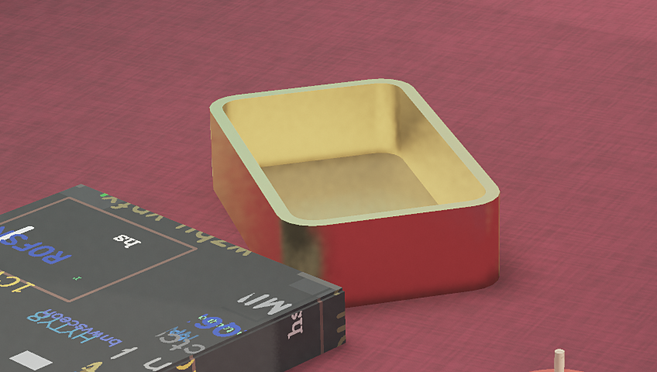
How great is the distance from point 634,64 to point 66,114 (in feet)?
0.74

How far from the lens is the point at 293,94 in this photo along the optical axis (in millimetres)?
1005

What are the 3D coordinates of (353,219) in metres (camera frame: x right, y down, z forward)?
(0.008, 0.011, 0.898)

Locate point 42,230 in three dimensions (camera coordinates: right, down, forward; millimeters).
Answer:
(-94, 15, 924)

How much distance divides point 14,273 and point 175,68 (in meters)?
0.24

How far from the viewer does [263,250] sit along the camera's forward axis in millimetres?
930

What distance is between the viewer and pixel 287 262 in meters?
0.90

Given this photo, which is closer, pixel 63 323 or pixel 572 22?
pixel 63 323

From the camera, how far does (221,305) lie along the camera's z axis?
86.7 cm

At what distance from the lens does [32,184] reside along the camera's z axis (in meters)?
1.01

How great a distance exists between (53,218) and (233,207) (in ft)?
0.23

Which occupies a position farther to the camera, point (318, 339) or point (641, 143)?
point (641, 143)

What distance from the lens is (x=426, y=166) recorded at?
98.6 cm

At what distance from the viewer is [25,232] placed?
36.35 inches

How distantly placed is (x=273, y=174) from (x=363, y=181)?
0.03m

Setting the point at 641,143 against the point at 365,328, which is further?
the point at 641,143

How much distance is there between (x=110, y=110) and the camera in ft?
3.53
